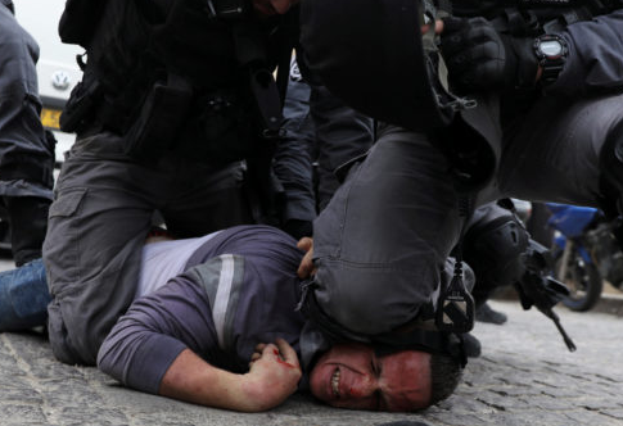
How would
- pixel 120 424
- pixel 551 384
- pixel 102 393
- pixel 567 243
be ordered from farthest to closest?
1. pixel 567 243
2. pixel 551 384
3. pixel 102 393
4. pixel 120 424

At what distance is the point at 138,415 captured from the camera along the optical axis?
1.86 metres

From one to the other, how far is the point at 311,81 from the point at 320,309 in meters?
0.96

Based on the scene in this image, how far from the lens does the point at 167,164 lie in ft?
9.39

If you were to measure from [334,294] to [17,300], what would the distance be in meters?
1.33

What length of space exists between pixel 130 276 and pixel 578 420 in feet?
4.49

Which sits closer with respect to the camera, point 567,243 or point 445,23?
point 445,23

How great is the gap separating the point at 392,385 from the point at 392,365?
52mm

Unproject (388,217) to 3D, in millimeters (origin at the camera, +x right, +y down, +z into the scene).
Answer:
(195, 12, 2217)

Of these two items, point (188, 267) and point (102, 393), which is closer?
point (102, 393)

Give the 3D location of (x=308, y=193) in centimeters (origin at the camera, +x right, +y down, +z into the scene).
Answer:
(-1, -7, 319)

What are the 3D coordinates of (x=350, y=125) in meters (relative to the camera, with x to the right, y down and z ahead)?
(0.13, -0.31, 3.03)

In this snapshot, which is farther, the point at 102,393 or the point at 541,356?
the point at 541,356

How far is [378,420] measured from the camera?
2111 millimetres

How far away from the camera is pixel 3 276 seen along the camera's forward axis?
3.03 m

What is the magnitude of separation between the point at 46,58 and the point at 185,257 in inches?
135

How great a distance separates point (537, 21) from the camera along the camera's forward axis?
6.93 feet

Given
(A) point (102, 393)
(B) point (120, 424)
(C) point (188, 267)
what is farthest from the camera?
(C) point (188, 267)

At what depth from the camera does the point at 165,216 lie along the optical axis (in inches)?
120

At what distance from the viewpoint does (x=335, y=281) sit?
2.17 metres

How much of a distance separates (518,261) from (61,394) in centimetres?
166

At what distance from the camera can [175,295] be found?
7.45 ft

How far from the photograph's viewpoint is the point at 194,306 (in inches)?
88.5
